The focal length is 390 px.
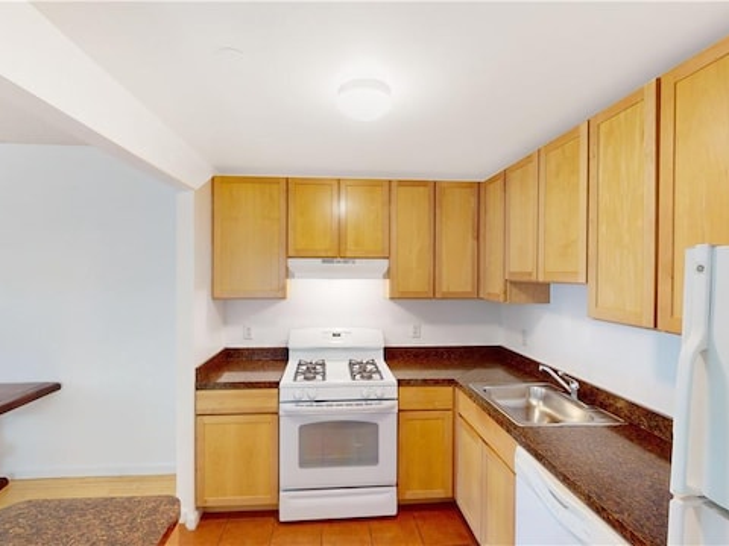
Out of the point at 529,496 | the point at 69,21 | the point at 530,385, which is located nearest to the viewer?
the point at 69,21

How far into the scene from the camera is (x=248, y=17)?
108 cm

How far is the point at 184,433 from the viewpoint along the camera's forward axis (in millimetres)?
2383

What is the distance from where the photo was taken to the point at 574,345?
2308 millimetres

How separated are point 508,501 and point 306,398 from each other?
4.00 ft

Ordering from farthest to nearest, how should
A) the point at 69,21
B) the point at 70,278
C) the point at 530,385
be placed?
the point at 70,278 → the point at 530,385 → the point at 69,21

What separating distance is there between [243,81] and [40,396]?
2699mm

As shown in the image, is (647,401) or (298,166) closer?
(647,401)

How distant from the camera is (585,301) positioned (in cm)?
224

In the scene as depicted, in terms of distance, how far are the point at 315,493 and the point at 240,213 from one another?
1.94m

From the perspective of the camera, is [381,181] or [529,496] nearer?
[529,496]

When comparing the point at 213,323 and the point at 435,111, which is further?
the point at 213,323

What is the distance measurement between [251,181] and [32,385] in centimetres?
217

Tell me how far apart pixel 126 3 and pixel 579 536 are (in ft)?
6.73

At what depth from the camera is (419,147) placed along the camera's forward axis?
226 cm

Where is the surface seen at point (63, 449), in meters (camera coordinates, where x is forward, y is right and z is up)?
(2.87, -2.30, -1.34)

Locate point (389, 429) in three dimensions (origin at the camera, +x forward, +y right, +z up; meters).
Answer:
(2.49, 0.16, -1.00)

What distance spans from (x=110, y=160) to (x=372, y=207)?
79.9 inches

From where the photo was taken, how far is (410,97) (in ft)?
5.23

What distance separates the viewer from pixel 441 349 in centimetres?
322

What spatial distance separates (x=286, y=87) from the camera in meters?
1.49

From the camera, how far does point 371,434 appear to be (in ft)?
8.20

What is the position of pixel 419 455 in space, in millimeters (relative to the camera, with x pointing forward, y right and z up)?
(2565, 359, -1201)
